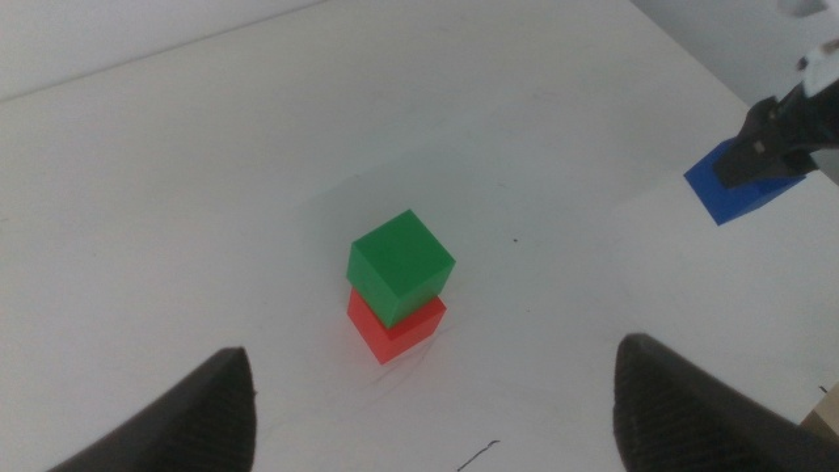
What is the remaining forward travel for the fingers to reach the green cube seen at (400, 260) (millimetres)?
The green cube seen at (400, 260) lies ahead of the gripper tips, along the gripper axis, by 248 millimetres.

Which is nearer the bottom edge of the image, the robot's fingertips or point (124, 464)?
Point (124, 464) is closer to the bottom edge than the robot's fingertips.

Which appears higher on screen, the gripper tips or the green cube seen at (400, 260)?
The green cube seen at (400, 260) is higher in the picture.

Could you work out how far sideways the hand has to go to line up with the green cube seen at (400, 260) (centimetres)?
Measured sideways from the fingers, the position of the green cube seen at (400, 260) is 1.6 centimetres left.

